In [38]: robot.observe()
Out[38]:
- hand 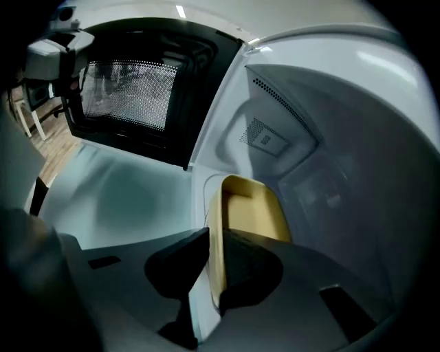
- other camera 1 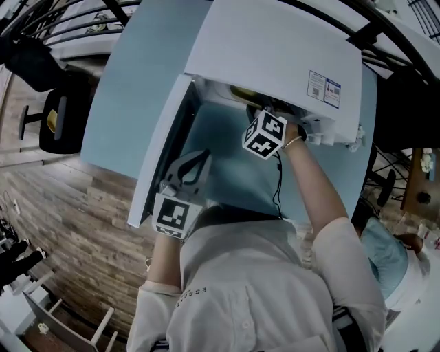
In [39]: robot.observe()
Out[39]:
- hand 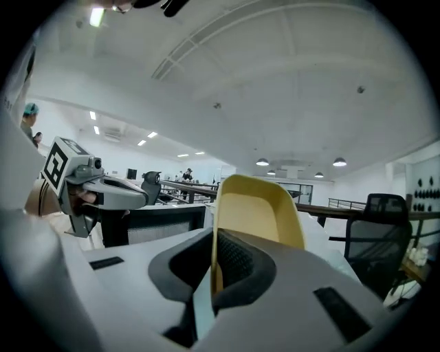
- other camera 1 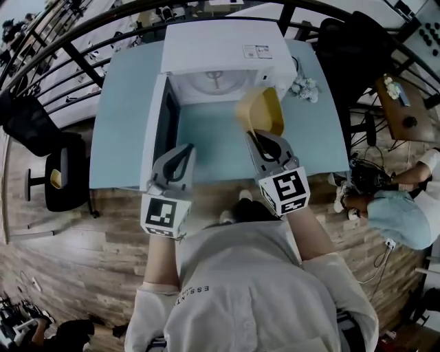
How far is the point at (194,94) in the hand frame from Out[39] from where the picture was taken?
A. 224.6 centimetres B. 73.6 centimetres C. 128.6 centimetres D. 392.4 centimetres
A.
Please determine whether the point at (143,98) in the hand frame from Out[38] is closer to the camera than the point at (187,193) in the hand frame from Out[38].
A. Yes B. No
A.
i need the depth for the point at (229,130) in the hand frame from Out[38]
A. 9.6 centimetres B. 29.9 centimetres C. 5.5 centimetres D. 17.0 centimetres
D.
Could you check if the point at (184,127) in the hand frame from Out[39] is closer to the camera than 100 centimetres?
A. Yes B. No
B.
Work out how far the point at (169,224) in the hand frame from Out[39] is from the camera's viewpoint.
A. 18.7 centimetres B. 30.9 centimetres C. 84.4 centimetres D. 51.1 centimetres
B.
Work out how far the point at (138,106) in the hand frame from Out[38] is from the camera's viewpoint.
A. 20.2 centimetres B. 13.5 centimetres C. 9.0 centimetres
B.
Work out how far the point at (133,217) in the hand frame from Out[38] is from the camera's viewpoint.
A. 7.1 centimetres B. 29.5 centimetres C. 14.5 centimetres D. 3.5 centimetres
C.
